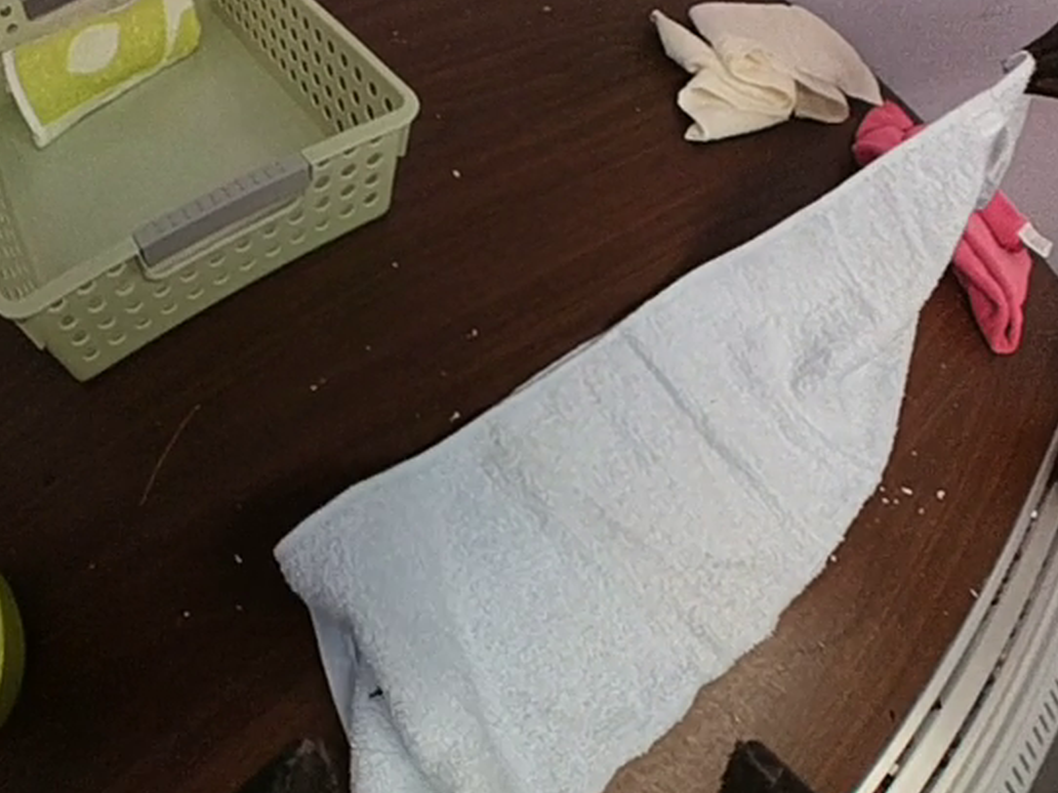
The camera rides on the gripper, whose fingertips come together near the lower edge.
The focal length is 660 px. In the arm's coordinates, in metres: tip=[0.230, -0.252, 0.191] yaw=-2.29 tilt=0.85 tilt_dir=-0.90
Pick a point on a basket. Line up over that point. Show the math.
Basket: at (254, 151)
Spot straight below the gripper: (443, 738)
Error right in the picture ≈ -0.128 m
Error up in the picture ≈ 0.304 m
Picture right, in the arm's axes = (cos(yaw), sin(yaw)) = (cos(-2.29), sin(-2.29)) = (-0.659, -0.752)
Picture up, in the arm's axes = (-sin(yaw), cos(yaw)) = (0.752, -0.659)
Move = error right × picture right + error up × picture up = -0.128 × (-0.659, -0.752) + 0.304 × (0.752, -0.659) = (0.313, -0.104) m
New position = tip + move = (0.230, -0.252) + (0.313, -0.104) = (0.543, -0.356) m
Distance to move = √(0.313² + (-0.104)²) = 0.330 m
Lined up already (within 0.02 m)? 0.330 ≥ 0.02, so no
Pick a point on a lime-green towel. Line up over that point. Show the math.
Lime-green towel: at (67, 73)
Spot straight below the gripper: (443, 738)
Error right in the picture ≈ -0.259 m
Error up in the picture ≈ 0.333 m
Picture right, in the arm's axes = (cos(yaw), sin(yaw)) = (cos(-2.29), sin(-2.29)) = (-0.659, -0.752)
Picture up, in the arm's axes = (-sin(yaw), cos(yaw)) = (0.752, -0.659)
Move = error right × picture right + error up × picture up = -0.259 × (-0.659, -0.752) + 0.333 × (0.752, -0.659) = (0.421, -0.025) m
New position = tip + move = (0.230, -0.252) + (0.421, -0.025) = (0.651, -0.277) m
Distance to move = √(0.421² + (-0.025)²) = 0.422 m
Lined up already (within 0.02 m)? 0.422 ≥ 0.02, so no
